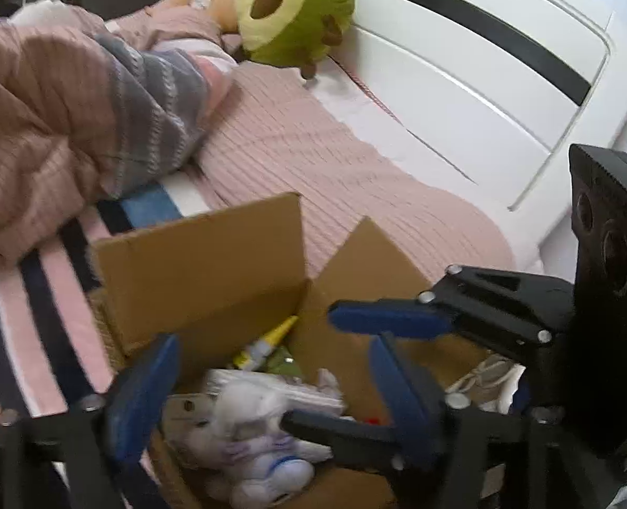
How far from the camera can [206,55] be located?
413mm

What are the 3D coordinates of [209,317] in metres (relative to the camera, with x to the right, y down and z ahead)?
(-0.069, 0.043, 0.206)

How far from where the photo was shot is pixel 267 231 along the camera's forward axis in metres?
0.222

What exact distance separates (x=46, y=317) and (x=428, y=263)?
412mm

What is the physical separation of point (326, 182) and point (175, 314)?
27.8 cm

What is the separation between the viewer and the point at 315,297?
25.9 centimetres

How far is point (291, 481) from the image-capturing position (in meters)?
0.180

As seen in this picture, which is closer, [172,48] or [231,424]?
[231,424]

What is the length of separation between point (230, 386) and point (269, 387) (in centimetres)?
3.1

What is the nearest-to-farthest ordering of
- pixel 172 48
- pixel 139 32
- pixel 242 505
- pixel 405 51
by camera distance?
pixel 242 505, pixel 172 48, pixel 139 32, pixel 405 51

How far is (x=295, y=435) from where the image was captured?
0.115 m

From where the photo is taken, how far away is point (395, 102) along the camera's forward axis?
613 mm

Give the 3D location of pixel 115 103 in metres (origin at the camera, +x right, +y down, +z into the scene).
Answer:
(-0.219, -0.172, 0.284)

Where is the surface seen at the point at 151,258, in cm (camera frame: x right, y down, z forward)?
(-9.2, 0.2, 16.7)

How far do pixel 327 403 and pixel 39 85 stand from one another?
429 mm

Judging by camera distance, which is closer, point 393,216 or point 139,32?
point 393,216

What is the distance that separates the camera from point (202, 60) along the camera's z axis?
382 millimetres

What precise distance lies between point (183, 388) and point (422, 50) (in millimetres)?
688

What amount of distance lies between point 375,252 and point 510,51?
20.94 inches

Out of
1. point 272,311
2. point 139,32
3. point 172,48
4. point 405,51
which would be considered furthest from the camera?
point 405,51

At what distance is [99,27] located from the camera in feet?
1.084

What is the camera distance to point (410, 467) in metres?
0.079

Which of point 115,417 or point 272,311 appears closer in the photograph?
point 115,417
